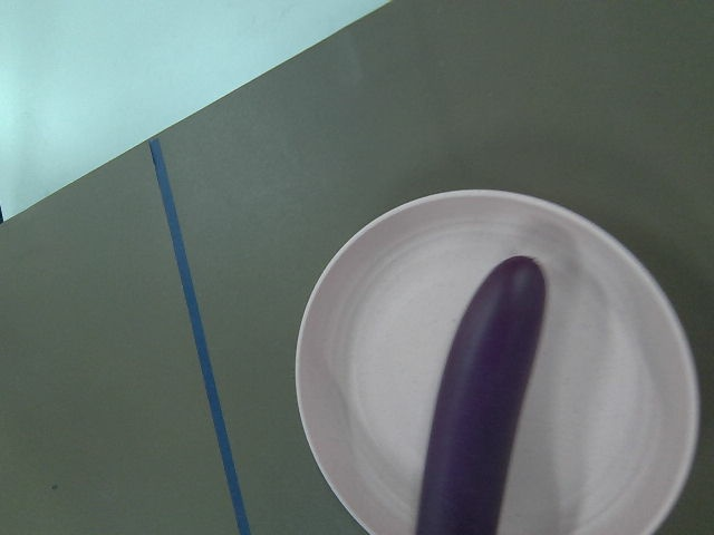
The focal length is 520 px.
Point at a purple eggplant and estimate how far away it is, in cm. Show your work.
Pixel: (489, 362)
Opposite edges: (440, 388), (520, 406)
Apparent span = sqrt((520 - 440)^2 + (406 - 388)^2) = 82 px
Physical span: about 3.6 cm
Distance = focal length * physical span / apparent span = 520 * 3.6 / 82 = 22.8 cm
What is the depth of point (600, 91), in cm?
23.5
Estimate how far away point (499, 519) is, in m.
0.240
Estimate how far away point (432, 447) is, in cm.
24.7
